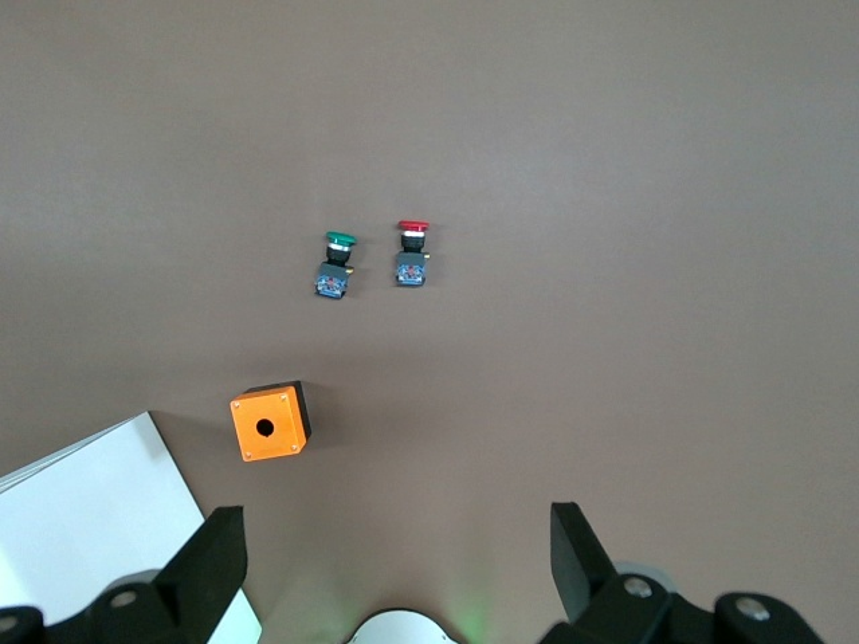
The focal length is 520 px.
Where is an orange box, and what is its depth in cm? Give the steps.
Location: (270, 415)
Edges: (236, 429), (306, 414)
Size in the image = sqrt((306 - 236)**2 + (429 - 414)**2) = 72 px
True size ~ 8.4 cm
Depth = focal length * true size / size in the image = 520 * 8.4 / 72 = 60.7 cm
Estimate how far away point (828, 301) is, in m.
0.66
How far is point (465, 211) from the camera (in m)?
0.65
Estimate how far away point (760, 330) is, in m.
0.67
